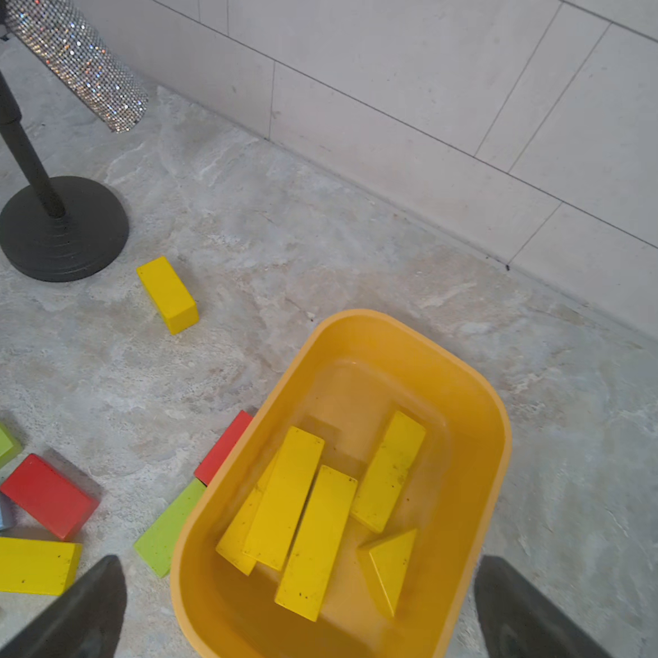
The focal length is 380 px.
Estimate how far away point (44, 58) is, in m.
0.27
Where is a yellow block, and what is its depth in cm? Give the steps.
Pixel: (305, 579)
Edge pixels: (296, 535), (337, 549)
Apparent size = √((337 - 296)² + (549 - 535)²) = 43 px
True size ≈ 3.0 cm
Depth = focal length × true size / apparent size = 380 × 3.0 / 43 = 26.5 cm
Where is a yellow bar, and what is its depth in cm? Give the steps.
Pixel: (388, 469)
Edge pixels: (363, 524), (412, 419)
Apparent size = √((412 - 363)² + (524 - 419)²) = 116 px
True size ≈ 8.9 cm
Depth = focal length × true size / apparent size = 380 × 8.9 / 116 = 29.2 cm
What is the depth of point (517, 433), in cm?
34.8
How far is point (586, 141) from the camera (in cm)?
32.9
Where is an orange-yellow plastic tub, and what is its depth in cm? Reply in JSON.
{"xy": [369, 368], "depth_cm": 35.1}
